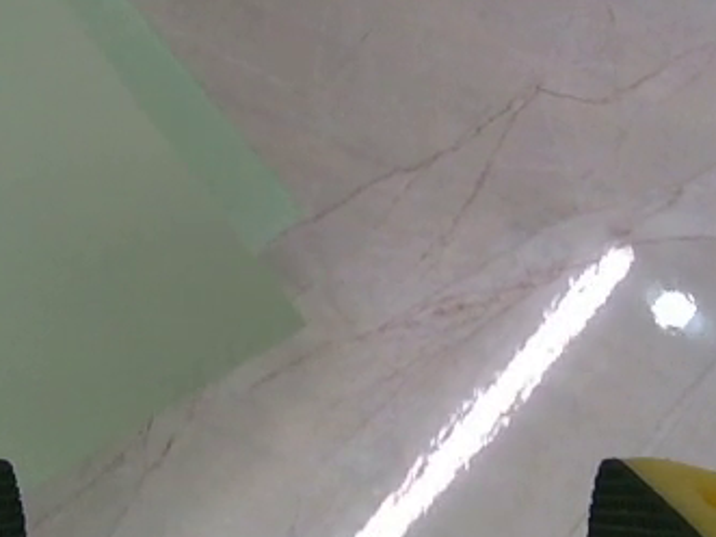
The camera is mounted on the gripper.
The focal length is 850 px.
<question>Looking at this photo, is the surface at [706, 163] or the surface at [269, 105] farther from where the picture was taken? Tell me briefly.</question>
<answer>The surface at [706, 163], by depth.</answer>
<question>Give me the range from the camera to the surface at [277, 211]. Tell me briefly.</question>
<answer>About 16.3 centimeters.</answer>
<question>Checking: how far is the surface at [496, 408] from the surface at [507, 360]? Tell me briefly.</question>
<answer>About 1.0 centimeters apart.</answer>
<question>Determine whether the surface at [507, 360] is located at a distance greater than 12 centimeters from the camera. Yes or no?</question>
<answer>Yes</answer>
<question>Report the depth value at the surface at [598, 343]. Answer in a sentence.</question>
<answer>I'd estimate 18.4 centimeters.</answer>
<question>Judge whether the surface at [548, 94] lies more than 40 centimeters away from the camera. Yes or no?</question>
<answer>No</answer>
